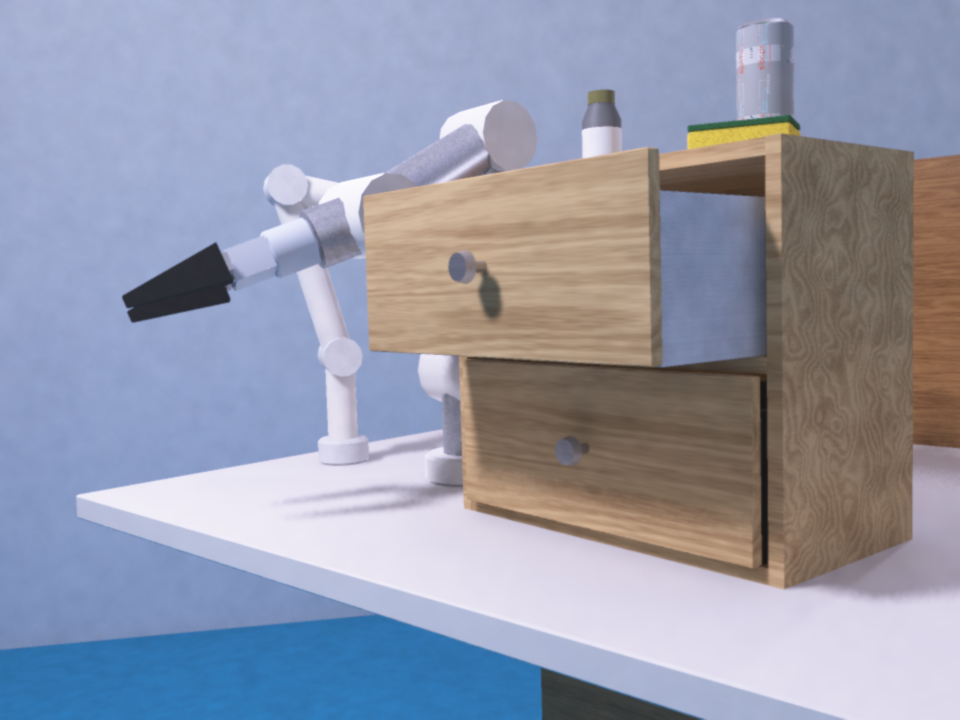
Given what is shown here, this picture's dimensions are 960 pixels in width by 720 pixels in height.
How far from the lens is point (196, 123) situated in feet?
10.718

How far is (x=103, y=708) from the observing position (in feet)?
9.082

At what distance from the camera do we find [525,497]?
37.66 inches

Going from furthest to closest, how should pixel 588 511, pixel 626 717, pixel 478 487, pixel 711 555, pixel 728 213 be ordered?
pixel 626 717
pixel 478 487
pixel 588 511
pixel 711 555
pixel 728 213

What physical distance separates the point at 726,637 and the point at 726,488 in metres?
0.148

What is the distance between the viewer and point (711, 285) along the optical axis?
0.709 m

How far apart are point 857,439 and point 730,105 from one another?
3068 mm

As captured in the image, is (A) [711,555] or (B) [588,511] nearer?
(A) [711,555]

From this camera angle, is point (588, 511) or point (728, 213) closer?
point (728, 213)

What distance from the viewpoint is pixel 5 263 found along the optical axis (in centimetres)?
318.3

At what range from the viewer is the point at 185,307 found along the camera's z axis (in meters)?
1.002

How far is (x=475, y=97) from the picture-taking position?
3.441 metres

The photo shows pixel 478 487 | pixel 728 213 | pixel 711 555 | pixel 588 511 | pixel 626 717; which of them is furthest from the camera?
pixel 626 717

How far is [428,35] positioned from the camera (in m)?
3.394

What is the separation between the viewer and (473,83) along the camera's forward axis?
3436 mm

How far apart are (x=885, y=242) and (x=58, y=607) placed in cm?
319.8

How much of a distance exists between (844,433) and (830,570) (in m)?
0.114

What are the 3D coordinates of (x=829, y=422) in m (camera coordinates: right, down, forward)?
(0.285, 0.051, 0.779)

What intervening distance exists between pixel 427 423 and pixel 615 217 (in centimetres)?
284.1

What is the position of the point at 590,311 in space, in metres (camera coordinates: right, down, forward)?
(0.082, -0.036, 0.708)

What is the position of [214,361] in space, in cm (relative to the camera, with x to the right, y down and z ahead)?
(-92.7, 0.5, 333.1)

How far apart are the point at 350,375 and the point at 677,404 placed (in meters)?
0.649
